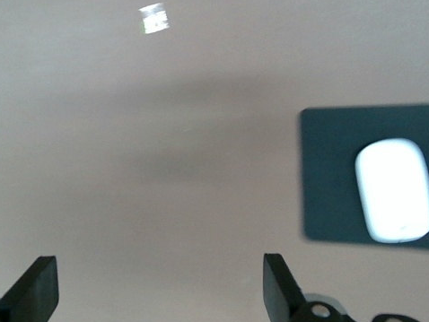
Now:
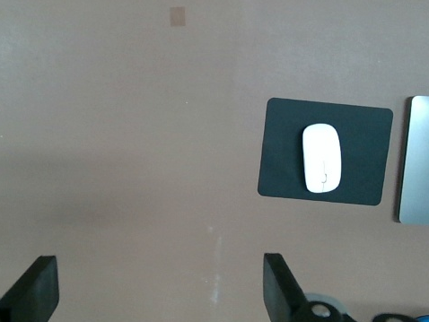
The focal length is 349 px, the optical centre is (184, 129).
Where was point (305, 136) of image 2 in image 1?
[364, 162]
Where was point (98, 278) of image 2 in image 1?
[132, 320]
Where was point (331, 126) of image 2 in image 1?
[409, 142]
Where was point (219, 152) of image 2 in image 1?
[240, 186]
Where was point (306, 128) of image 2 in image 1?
[366, 149]
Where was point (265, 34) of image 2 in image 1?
[280, 15]
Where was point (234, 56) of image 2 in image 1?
[240, 56]
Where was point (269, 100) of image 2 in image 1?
[303, 112]
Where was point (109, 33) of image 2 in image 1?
[83, 55]
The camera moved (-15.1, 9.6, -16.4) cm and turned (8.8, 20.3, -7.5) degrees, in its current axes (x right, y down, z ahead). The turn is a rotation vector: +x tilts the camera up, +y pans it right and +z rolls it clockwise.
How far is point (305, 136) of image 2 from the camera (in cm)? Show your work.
Same point in image 1: (364, 162)
Lens distortion: small
With the camera's turn undone = (364, 162) rotated by (-8.8, -20.3, 7.5) degrees = (221, 225)
Disparity in y = 225 − 136 = 89 px
Pixels from centre = 225 − 129 = 96 px
Depth = (focal length × move down − pixels from centre × move ahead) ÷ disparity = (349 × 9.6 − 96 × (-16.4)) ÷ 89 = (3350.4 − (-1574.4)) ÷ 89 = 4924.8 ÷ 89 = 55.3 cm
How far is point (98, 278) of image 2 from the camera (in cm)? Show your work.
Same point in image 1: (132, 320)
Lens distortion: small
With the camera's turn undone = (132, 320) rotated by (-8.8, -20.3, 7.5) degrees = (-60, 414)
Disparity in x = -60 − 98 = -158 px
Pixels from centre = -60 − 184 = -244 px
Depth = (focal length × move right − pixels from centre × move ahead) ÷ disparity = (349 × (-15.1) − (-244) × (-16.4)) ÷ (-158) = (-5269.9 − 4001.6) ÷ (-158) = -9271.5 ÷ (-158) = 58.7 cm
